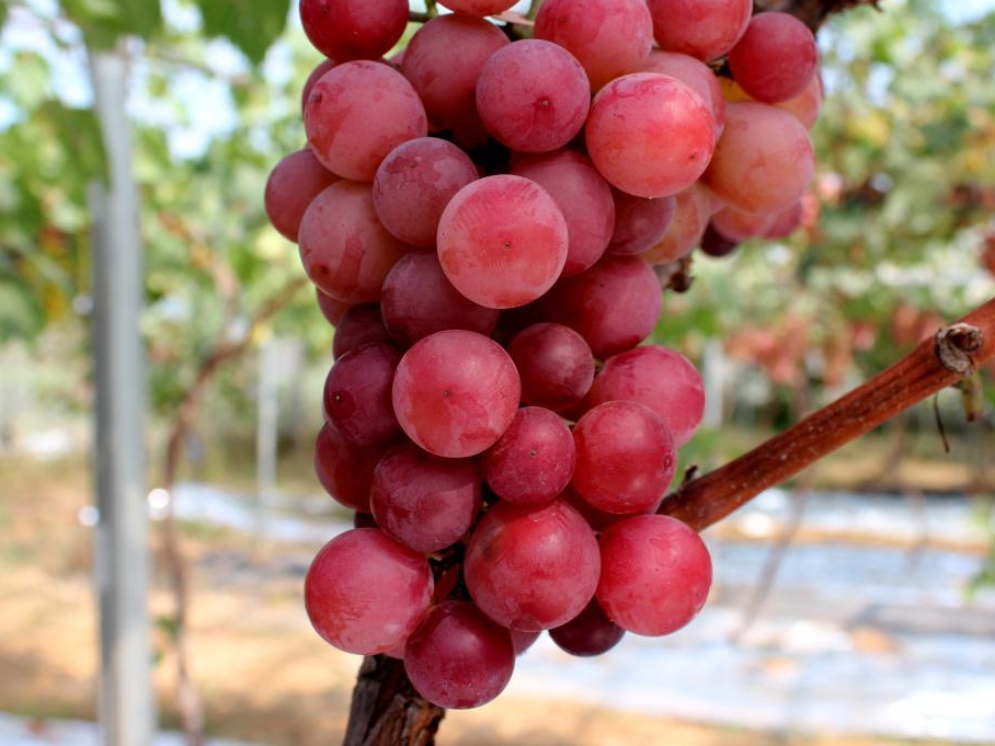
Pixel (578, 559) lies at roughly 293 mm from the camera.
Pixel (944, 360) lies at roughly 296 mm from the camera.
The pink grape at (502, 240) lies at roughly 282 mm from the camera.
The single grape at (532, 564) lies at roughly 287 mm from the camera.
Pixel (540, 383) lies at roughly 307 mm from the camera.
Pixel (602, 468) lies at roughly 301 mm from the camera.
